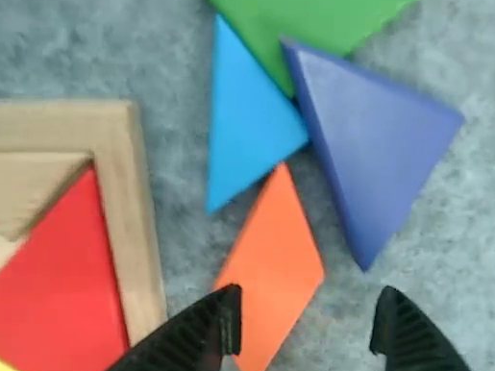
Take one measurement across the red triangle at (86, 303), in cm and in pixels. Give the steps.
Real span ≈ 3.8 cm
Edge pixels: (21, 248), (126, 337)
Span in the image = sqrt((126 - 21)^2 + (337 - 248)^2) = 138 px
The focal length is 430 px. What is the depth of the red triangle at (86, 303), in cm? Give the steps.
Distance from the camera = focal length * real span / span in the image = 430 * 3.8 / 138 = 11.8 cm
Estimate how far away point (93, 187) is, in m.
0.106
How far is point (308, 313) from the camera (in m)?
0.133
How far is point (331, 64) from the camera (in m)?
0.089
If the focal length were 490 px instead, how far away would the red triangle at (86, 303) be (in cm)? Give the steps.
Distance from the camera = focal length * real span / span in the image = 490 * 3.8 / 138 = 13.5 cm
